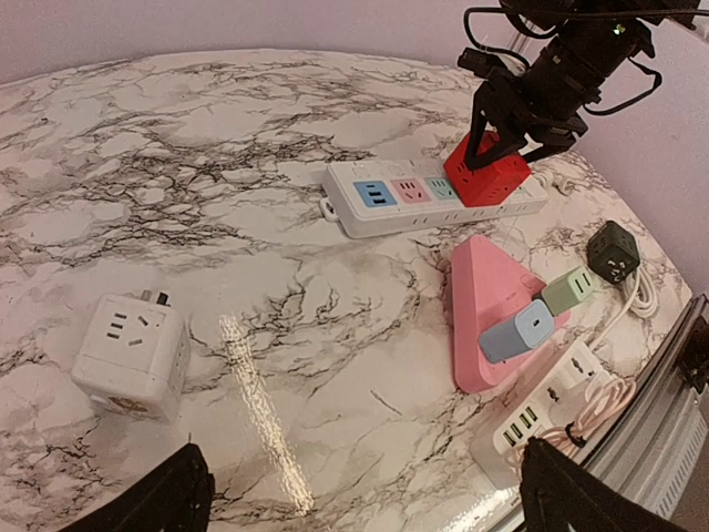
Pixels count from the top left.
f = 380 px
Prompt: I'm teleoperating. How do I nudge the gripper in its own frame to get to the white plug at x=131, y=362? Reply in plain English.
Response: In the tool frame, the offset from the fingertips to the white plug at x=131, y=362 is 12.2 centimeters to the left, 2.6 centimeters down and 7.0 centimeters forward.

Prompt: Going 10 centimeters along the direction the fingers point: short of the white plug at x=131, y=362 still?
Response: no

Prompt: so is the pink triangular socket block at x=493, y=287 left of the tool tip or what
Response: no

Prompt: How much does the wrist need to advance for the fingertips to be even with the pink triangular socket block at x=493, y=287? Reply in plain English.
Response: It's 20.6 centimeters.

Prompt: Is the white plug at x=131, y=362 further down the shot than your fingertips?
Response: No.

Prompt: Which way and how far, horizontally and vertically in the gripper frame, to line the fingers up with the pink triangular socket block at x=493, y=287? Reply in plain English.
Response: In gripper coordinates, pointing the fingers straight at the pink triangular socket block at x=493, y=287 calls for a shift of 10.8 centimeters to the right and 4.8 centimeters down.

